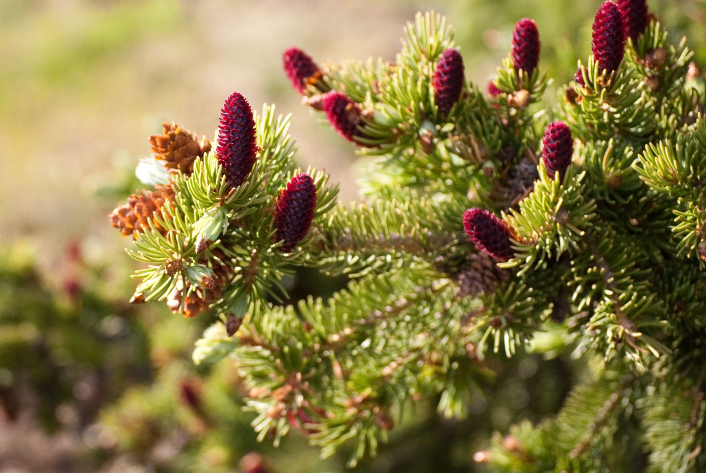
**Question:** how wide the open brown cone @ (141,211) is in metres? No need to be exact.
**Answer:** 0.02 meters

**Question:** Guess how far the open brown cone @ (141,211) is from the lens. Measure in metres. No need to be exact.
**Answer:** 0.34 meters

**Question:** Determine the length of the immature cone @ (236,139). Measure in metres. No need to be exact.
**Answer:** 0.03 meters

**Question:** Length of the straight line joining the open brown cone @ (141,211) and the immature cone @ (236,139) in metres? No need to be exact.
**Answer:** 0.06 meters

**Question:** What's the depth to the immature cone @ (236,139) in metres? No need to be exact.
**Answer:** 0.32 meters

